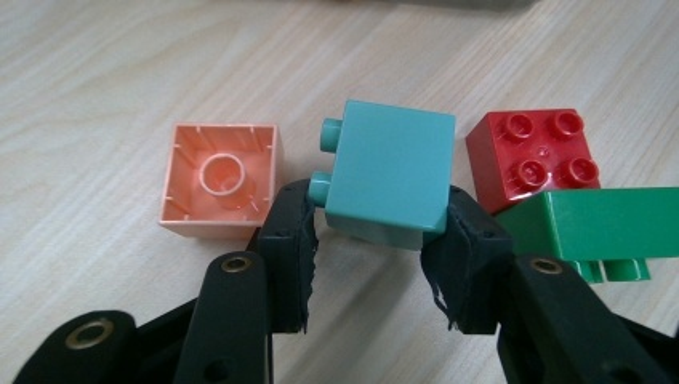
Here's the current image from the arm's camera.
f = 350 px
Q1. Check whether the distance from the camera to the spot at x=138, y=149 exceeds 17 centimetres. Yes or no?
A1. no

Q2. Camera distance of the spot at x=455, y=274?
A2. about 7.7 centimetres

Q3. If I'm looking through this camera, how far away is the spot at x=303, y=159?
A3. about 12.9 centimetres

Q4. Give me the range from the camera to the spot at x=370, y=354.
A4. about 10.9 centimetres

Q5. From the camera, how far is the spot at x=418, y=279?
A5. about 11.7 centimetres

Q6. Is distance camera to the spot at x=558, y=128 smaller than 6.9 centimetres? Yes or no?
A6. no

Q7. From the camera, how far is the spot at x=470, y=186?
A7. about 12.8 centimetres

